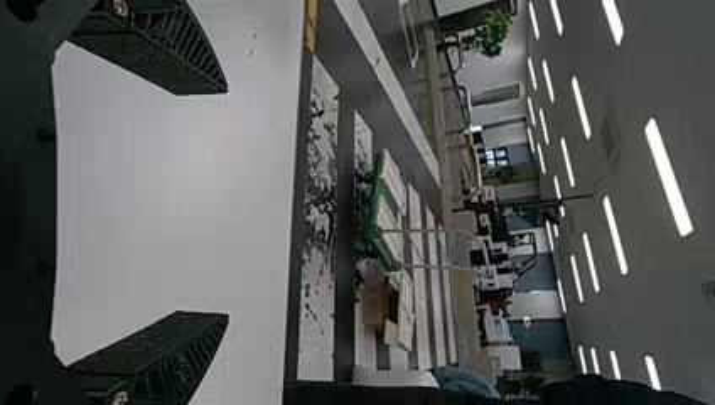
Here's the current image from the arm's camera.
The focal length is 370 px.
whats closer to the camera the spot at (x=309, y=80) or the spot at (x=528, y=304)
Answer:
The spot at (x=309, y=80).
Which one is more distant from the lens: the spot at (x=695, y=274) or the spot at (x=373, y=324)?
Answer:
The spot at (x=695, y=274), it's more distant.
I'm checking: the spot at (x=370, y=292) further than 5 feet from the camera?
Answer:
Yes
What's the range from the camera to the spot at (x=671, y=378)? Measure in feet. Round it.
Answer:
Roughly 15 feet.
Quick one: depth of the spot at (x=402, y=24)? Measure in feet. Round it.
Answer:
Estimated at 19 feet.
